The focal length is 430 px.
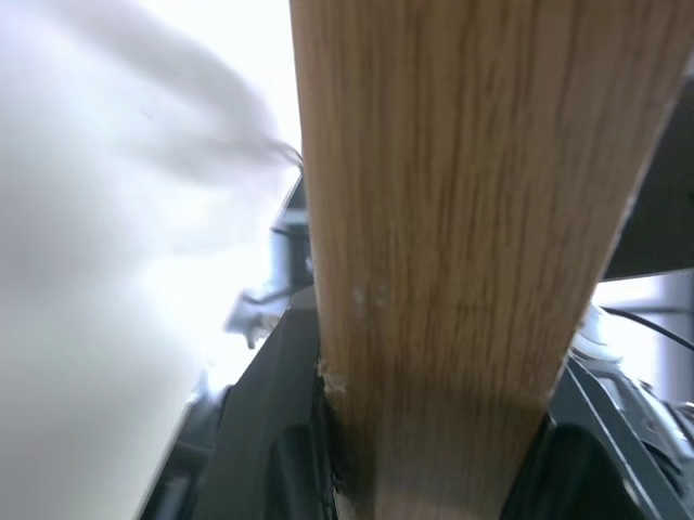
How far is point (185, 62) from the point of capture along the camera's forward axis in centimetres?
21.2

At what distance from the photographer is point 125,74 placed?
0.176m

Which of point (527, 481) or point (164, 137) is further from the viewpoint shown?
point (164, 137)

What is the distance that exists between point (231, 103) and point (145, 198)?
9.3 centimetres

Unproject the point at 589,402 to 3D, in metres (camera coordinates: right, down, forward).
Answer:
(0.036, 0.021, 0.062)

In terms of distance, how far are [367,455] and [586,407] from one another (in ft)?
0.107

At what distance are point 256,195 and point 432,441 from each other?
244mm

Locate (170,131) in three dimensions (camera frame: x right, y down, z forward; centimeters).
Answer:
(-8.4, -6.2, 20.3)

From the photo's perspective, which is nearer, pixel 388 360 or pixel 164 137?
pixel 388 360

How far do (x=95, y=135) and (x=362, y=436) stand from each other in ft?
0.525

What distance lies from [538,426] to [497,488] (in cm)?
1.4

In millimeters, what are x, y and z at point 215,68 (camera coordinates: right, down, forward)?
(-73, -107, 235)

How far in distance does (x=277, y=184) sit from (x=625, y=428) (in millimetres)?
281

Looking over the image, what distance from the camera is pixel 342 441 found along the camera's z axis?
0.207ft

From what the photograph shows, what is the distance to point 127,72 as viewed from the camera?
0.580ft

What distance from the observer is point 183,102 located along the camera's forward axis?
0.211 m

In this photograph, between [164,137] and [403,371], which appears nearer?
[403,371]

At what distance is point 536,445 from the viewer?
0.060 m

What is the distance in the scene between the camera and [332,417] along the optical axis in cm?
6.2

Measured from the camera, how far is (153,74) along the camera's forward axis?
0.628ft

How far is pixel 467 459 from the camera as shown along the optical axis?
62 millimetres
